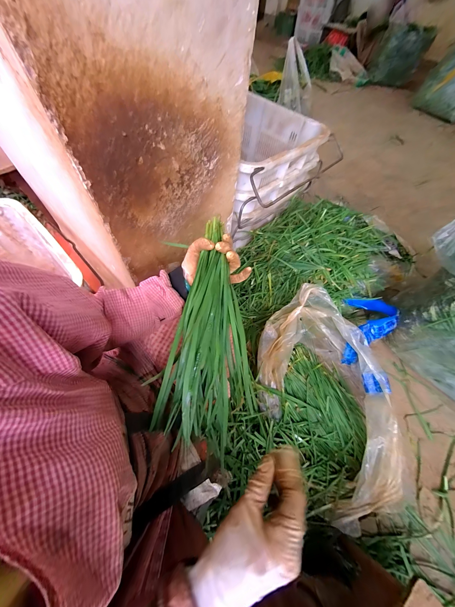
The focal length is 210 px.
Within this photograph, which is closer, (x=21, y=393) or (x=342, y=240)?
(x=21, y=393)

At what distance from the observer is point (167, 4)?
0.252 m

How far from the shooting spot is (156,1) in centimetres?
24.4

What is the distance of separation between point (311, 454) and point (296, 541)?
0.539 m

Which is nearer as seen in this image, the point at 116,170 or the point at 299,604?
the point at 116,170

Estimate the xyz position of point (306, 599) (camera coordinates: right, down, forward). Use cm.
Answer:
(17.3, 65.0, 45.8)

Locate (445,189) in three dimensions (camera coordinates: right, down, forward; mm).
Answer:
(1427, -748, 1368)

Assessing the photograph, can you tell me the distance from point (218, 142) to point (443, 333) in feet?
2.550

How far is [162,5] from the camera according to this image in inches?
9.81

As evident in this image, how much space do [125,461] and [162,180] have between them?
0.437 m

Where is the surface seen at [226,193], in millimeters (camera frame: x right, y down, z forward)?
(-2, -299, 569)

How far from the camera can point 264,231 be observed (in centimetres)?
80.3

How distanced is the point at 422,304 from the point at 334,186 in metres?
1.040

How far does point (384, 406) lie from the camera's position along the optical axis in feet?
2.079

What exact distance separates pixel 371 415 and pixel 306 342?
0.281 metres

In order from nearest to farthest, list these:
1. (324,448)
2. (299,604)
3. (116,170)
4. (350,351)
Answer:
(116,170) < (299,604) < (324,448) < (350,351)

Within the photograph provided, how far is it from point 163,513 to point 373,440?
0.559 metres

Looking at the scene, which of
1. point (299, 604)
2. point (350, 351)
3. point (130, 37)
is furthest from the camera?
point (350, 351)

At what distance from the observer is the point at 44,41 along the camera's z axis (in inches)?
7.90

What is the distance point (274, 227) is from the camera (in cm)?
80.4

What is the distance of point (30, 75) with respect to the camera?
20.8 centimetres

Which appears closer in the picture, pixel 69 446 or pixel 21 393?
pixel 21 393

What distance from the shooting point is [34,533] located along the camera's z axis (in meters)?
0.148
